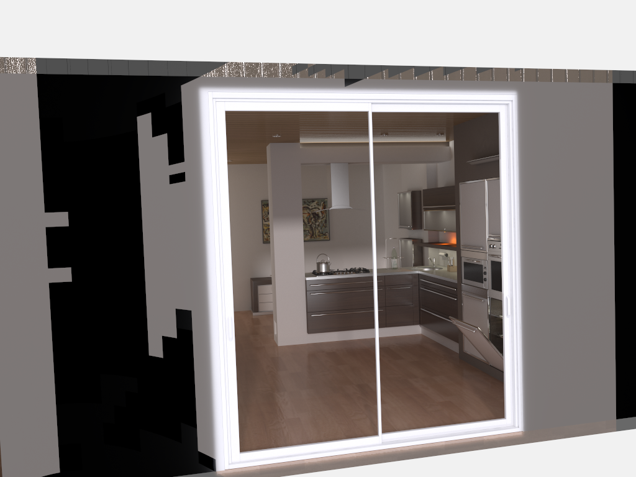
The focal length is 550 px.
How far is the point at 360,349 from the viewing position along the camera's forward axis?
701 cm

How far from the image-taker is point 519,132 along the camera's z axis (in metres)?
4.19

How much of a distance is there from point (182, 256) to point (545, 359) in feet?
9.44

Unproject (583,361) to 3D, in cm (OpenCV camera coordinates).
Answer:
(211, 98, 439)

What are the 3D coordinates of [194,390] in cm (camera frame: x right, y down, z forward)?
(-84, 104, 376)

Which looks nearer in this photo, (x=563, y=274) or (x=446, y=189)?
(x=563, y=274)

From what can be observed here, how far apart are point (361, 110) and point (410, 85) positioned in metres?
0.41

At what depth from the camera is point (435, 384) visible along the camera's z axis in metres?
5.51

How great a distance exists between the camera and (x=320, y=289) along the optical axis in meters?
7.38

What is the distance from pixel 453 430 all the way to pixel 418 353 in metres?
2.53

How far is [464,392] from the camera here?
17.3 feet

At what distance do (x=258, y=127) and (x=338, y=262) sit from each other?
500cm

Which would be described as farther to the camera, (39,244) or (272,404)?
(272,404)

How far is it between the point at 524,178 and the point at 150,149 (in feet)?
9.03

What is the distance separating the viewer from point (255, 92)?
3.77 meters

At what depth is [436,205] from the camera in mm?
7475

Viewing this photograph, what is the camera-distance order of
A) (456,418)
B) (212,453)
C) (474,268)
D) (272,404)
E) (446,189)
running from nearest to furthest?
(212,453), (456,418), (272,404), (474,268), (446,189)

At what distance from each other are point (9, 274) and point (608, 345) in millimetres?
4434

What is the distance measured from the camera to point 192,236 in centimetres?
372

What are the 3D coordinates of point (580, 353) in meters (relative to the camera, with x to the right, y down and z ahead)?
(2.09, 0.91, 4.38)

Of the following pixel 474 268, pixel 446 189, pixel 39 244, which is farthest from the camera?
pixel 446 189

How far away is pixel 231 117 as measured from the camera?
528 cm
